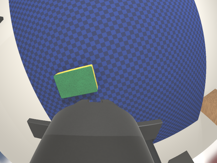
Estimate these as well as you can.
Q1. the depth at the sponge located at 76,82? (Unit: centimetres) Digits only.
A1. 23.9

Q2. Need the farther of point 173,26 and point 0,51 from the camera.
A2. point 0,51

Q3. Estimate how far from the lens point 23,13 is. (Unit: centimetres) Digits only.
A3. 18.6

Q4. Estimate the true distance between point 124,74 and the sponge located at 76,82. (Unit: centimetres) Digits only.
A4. 12.7

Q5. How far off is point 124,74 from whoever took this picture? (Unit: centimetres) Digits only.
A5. 27.5

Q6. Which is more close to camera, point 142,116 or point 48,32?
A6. point 48,32

